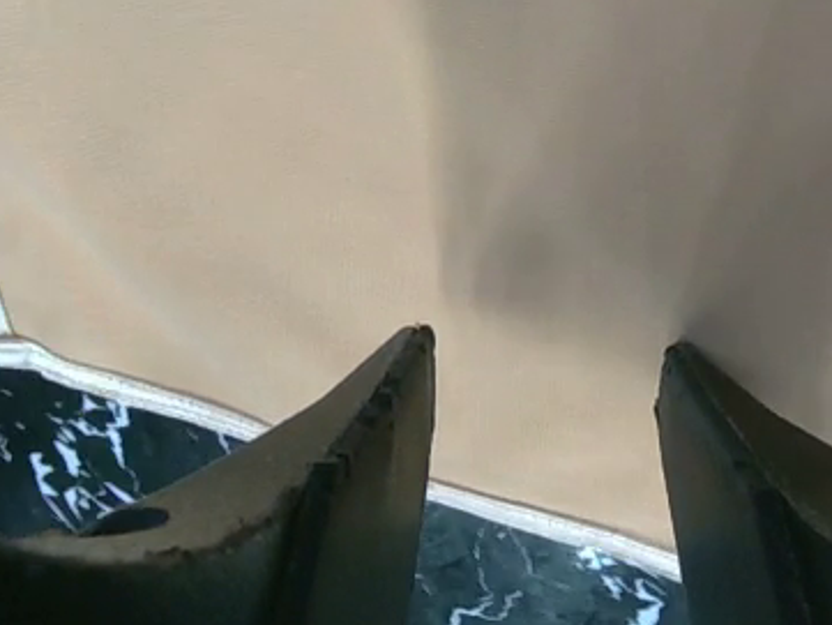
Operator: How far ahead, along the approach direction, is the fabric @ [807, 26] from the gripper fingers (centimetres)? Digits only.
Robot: 1.0
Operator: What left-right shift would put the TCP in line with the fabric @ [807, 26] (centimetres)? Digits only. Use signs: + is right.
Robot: +3.4
